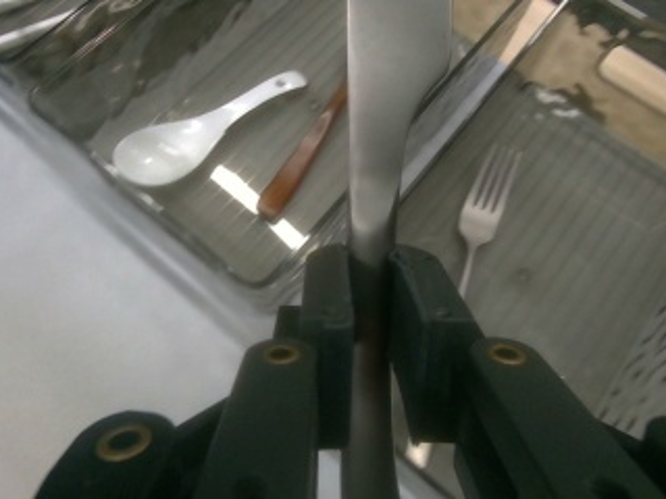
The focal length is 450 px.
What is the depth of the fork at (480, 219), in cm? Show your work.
Actual span ≈ 2.3 cm
Endpoints: (460, 212), (496, 225)
Apparent span = √((496 - 460)² + (225 - 212)²) = 38 px
Depth = focal length × actual span / apparent span = 450 × 2.3 / 38 = 27.2 cm
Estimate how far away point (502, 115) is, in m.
0.311
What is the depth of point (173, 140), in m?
0.280
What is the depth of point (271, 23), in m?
0.329
